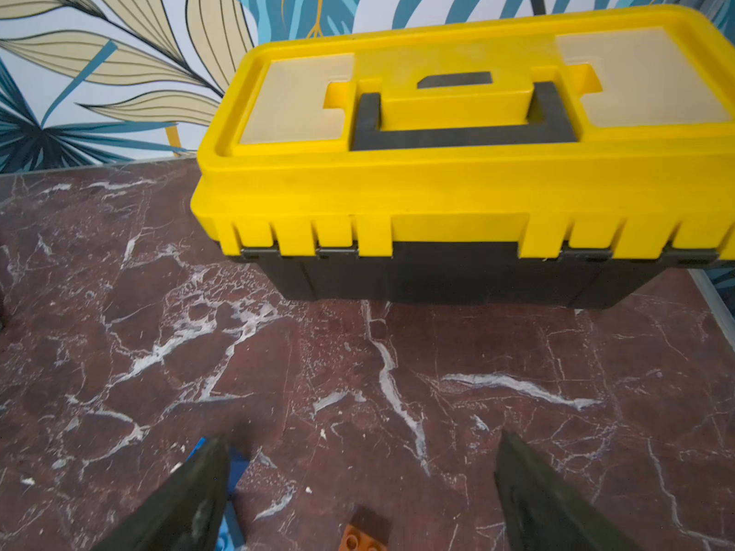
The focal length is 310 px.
I'd like to know which is nearer the camera: the surface at column 592, row 523 or the toolbox @ column 477, row 191.
surface at column 592, row 523
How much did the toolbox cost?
The photo doesn't show what the toolbox cost, so I can't tell.
Estimate how far from the lens the surface at column 539, row 154 is. In centimeters, please. Round it. Number only.
16
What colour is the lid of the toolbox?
The lid of the toolbox is mostly yellow.
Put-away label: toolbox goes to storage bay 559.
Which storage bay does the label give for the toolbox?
Storage bay 559.
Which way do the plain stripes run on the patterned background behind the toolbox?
The background behind the toolbox has a leaf pattern, not plain stripes.
